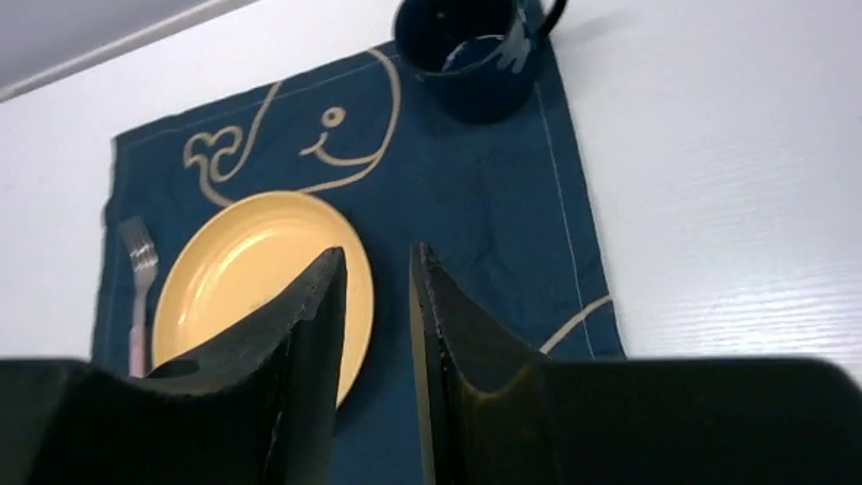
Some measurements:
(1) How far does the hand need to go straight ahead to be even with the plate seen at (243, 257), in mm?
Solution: 184 millimetres
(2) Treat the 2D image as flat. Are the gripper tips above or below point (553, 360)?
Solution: above
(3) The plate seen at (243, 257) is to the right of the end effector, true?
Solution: nope
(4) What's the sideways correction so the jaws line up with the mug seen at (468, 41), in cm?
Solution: 6.1 centimetres to the right
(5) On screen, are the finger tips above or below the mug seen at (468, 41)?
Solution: below
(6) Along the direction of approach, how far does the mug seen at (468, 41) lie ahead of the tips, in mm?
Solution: 286 millimetres
